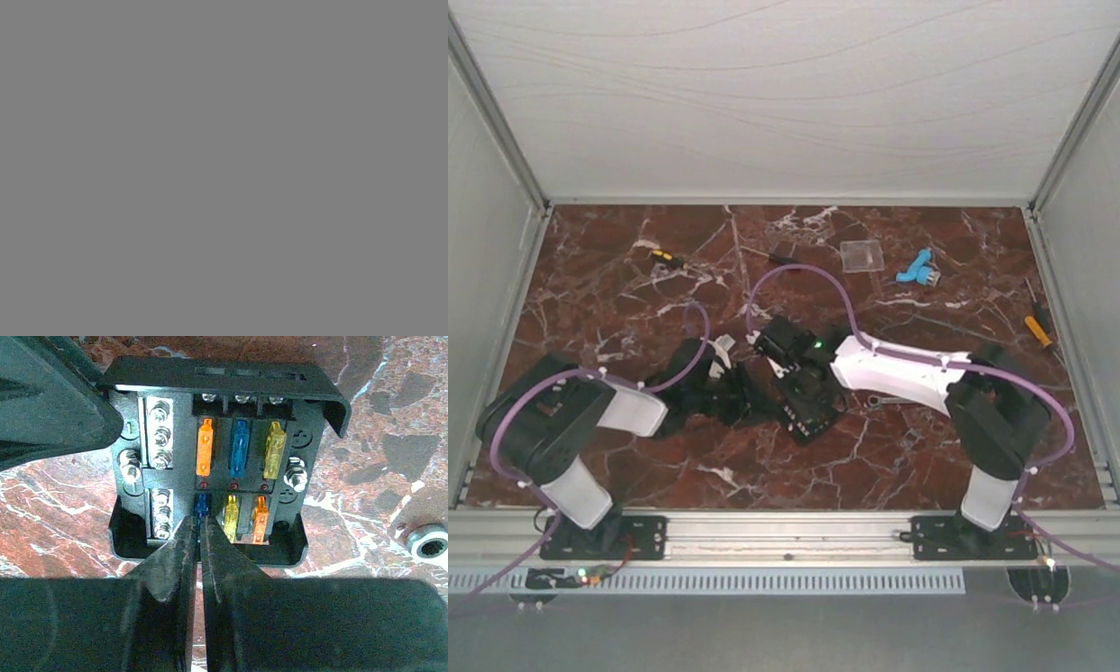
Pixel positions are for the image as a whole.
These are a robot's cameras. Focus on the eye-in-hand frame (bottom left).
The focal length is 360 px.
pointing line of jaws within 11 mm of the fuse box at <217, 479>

no

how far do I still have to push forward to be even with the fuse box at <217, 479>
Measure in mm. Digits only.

8

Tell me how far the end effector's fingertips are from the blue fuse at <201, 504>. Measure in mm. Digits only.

9

